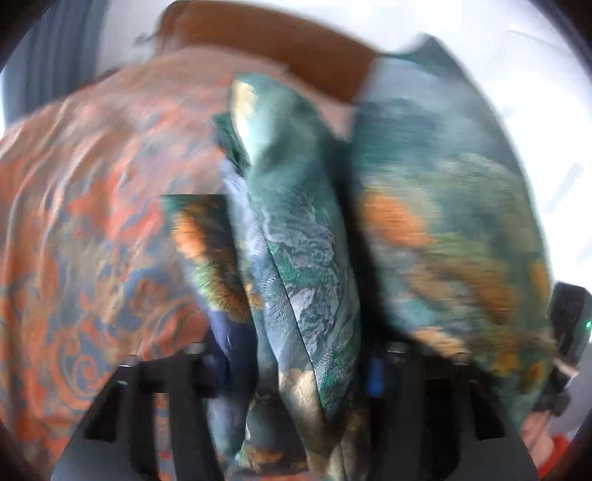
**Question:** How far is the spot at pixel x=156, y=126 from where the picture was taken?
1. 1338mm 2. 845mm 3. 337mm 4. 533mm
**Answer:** 3.

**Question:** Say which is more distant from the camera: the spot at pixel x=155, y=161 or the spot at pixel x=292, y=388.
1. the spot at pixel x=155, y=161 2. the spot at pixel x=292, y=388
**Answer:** 1.

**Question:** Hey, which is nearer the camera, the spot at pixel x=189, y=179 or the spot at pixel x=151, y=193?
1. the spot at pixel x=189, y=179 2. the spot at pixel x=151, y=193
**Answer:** 2.

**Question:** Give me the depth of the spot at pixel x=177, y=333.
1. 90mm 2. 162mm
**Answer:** 2.

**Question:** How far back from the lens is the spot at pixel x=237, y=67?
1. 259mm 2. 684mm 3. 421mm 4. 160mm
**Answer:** 2.

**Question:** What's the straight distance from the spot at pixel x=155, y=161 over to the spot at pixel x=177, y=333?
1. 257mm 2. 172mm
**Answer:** 1.

